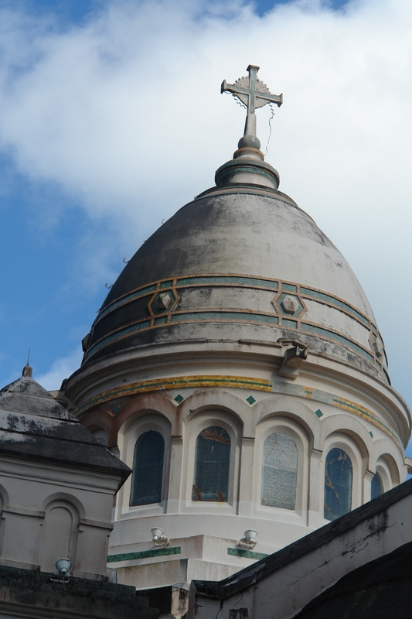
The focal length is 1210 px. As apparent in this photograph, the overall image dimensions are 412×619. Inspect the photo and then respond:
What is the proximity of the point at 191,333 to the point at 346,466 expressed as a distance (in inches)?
178

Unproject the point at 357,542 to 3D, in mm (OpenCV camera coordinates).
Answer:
(2074, 3190, 16609)

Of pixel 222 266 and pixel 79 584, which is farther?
pixel 222 266

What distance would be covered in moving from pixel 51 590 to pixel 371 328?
1461cm

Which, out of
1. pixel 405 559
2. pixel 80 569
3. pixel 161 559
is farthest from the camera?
pixel 161 559

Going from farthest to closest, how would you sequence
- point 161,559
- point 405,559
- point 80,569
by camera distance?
point 161,559
point 80,569
point 405,559

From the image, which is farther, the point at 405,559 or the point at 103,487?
the point at 103,487

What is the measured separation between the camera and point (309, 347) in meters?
26.8

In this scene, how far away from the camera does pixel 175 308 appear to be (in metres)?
27.8

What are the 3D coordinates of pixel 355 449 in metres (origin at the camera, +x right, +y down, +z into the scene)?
(3.35, 3.12, 27.09)

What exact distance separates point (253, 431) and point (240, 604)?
9809 millimetres

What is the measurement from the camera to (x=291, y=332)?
2712cm

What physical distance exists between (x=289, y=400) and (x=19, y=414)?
8334 mm

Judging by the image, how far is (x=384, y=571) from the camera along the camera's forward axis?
1481 cm

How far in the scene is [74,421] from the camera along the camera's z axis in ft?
65.3

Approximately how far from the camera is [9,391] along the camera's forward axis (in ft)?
65.3

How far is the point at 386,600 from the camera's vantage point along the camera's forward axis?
45.6 feet

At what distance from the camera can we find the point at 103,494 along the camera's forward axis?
19.0 metres

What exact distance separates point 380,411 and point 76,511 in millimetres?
11161

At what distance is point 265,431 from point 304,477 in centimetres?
128

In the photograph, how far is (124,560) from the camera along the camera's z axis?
80.5ft

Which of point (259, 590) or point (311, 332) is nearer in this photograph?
point (259, 590)

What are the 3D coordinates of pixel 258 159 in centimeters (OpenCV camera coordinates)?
(143, -407, 3303)
